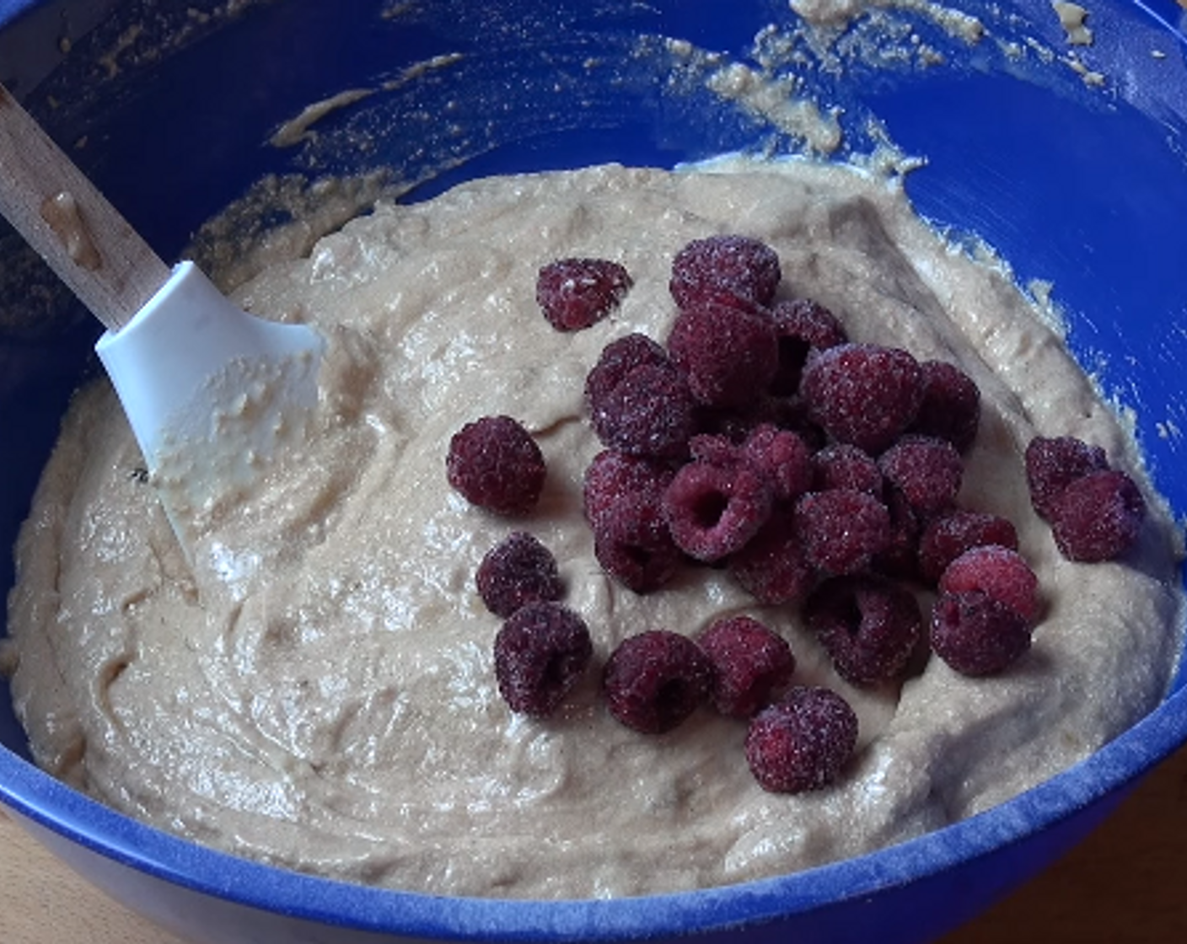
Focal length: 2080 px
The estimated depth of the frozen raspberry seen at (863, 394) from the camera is 359 mm.
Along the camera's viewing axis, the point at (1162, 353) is 398 mm out.
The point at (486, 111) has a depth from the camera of 455 mm.
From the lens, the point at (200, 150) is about 429 mm away.
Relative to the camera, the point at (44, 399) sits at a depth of 406 mm.
